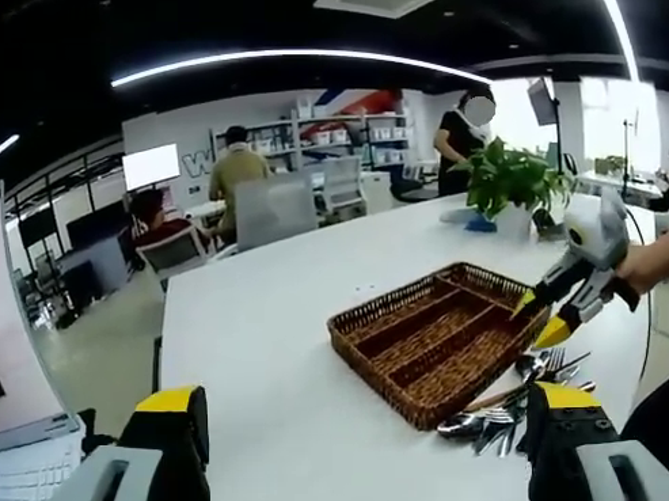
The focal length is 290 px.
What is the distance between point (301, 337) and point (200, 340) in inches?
9.21

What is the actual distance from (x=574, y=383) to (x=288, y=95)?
655.9 centimetres

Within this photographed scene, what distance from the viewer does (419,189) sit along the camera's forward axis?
2230 mm

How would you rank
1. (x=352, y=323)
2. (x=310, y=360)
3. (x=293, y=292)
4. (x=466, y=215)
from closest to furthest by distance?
(x=310, y=360) → (x=352, y=323) → (x=293, y=292) → (x=466, y=215)

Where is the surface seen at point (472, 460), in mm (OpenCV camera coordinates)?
(153, 237, 228)

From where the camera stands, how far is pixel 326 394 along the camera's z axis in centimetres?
37.8

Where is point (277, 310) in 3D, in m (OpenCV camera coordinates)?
(-0.131, 0.135, 0.632)

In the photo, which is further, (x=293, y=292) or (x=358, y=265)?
(x=358, y=265)

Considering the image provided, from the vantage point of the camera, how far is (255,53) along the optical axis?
11.640 feet

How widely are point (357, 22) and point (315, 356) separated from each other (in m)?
4.604

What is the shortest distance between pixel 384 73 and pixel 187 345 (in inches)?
277.29

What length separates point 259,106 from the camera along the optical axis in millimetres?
5421

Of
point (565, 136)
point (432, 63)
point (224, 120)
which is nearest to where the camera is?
point (565, 136)

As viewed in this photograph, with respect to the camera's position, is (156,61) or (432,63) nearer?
(156,61)

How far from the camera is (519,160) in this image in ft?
2.404

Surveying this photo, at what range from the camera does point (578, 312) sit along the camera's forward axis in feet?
0.720

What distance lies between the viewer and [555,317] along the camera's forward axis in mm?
243

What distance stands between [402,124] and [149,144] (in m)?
5.713

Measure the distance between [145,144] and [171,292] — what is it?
551.5cm

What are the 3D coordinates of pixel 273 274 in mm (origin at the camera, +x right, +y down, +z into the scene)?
(-181, 71, 832)

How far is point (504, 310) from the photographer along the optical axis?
0.431 meters

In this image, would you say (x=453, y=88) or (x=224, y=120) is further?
(x=453, y=88)

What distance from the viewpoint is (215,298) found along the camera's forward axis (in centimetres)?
73.8
